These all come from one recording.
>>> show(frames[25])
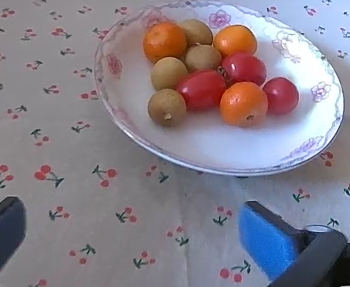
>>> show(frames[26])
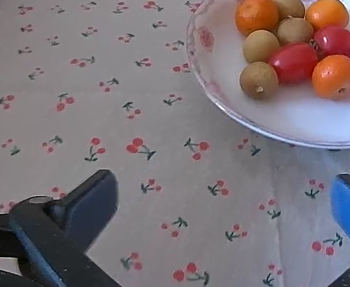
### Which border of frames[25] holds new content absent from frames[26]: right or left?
right

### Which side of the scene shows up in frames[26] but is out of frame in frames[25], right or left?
left

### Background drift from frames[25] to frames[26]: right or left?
right

